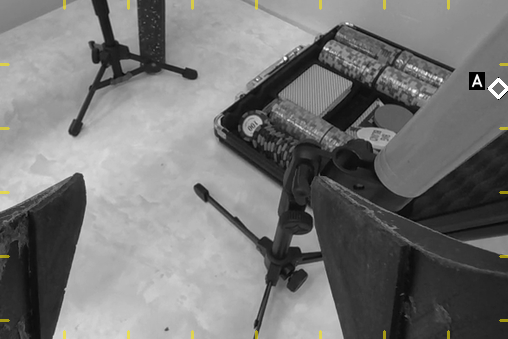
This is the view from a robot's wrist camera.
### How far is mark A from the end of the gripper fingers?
12.5 cm in a straight line.

